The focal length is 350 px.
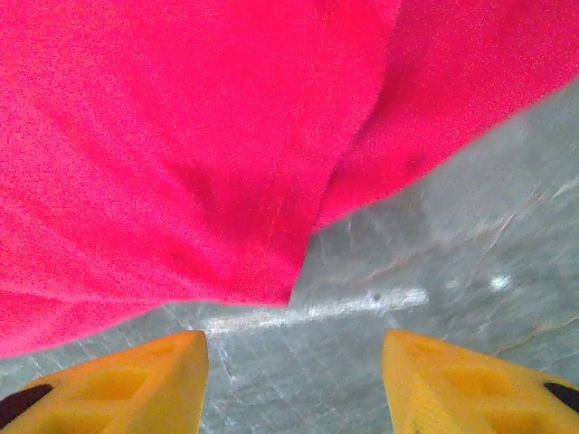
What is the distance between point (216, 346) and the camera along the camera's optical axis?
16.1 centimetres

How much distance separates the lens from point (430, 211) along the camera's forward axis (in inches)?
5.03

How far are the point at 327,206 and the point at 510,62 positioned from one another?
0.072 m

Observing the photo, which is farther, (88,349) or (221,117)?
(88,349)

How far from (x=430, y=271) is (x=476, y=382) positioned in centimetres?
6.6

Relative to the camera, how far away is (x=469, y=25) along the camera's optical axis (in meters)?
0.104

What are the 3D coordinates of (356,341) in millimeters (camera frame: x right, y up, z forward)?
(26, -53, 147)

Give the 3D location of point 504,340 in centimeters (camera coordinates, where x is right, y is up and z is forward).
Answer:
(8.2, -4.9, 13.6)

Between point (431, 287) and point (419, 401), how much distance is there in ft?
0.241

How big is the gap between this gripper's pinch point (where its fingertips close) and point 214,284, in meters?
0.051

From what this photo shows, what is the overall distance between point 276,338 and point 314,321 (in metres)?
0.020

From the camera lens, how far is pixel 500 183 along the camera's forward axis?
121 mm

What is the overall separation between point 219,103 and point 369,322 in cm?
10.1

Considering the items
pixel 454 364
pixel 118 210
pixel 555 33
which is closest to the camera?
pixel 454 364

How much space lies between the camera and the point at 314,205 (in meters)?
0.123

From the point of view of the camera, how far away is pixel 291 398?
0.161m

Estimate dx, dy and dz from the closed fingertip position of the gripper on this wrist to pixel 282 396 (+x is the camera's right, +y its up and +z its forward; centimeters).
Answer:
(-0.5, -4.8, 6.8)

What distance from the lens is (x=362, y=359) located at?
0.488 ft

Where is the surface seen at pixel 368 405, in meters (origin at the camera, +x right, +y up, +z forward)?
(0.033, -0.084, 0.154)

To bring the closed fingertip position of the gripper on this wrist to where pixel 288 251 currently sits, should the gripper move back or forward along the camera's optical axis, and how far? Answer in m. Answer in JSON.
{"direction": "forward", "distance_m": 0.037}

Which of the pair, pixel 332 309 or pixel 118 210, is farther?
pixel 332 309

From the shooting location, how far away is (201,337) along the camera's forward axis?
0.088 meters

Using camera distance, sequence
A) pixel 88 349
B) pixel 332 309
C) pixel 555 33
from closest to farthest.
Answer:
pixel 555 33 < pixel 332 309 < pixel 88 349

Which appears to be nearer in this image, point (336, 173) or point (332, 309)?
point (336, 173)

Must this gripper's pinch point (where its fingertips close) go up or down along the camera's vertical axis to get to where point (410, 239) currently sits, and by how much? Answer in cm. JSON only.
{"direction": "up", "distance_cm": 2.6}

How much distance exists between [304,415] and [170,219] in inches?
4.34

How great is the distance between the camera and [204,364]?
0.301ft
